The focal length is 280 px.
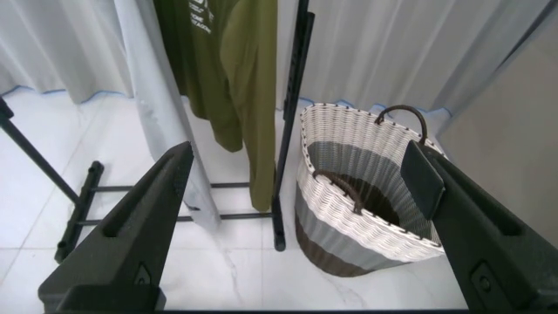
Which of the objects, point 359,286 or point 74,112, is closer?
point 359,286

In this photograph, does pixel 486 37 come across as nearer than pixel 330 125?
No

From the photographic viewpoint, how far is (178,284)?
0.931 metres

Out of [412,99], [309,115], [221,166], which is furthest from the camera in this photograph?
[412,99]

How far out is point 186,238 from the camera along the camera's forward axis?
1.022m

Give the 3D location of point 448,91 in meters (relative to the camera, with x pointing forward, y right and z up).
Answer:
(1.514, 0.950, 0.357)

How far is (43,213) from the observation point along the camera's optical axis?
101.6 cm

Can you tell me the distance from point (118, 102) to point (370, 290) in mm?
1410

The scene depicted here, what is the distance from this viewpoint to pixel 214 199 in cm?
112.3

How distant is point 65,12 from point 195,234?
107.8 centimetres

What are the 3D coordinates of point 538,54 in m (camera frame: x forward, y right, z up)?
(1.040, 0.995, 0.384)

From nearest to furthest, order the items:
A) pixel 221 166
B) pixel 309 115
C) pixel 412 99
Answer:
pixel 309 115
pixel 221 166
pixel 412 99

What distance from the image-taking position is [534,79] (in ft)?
3.436

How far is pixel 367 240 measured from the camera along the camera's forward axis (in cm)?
70.1

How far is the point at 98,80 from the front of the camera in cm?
143.6

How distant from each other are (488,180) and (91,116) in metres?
1.826

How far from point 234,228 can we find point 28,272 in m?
0.667

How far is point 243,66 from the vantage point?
49.4cm

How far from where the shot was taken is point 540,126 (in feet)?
3.321

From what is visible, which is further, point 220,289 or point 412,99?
point 412,99

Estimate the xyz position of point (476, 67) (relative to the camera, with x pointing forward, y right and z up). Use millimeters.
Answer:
(1390, 1016, 447)

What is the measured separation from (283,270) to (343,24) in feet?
3.473

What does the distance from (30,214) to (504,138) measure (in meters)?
1.855
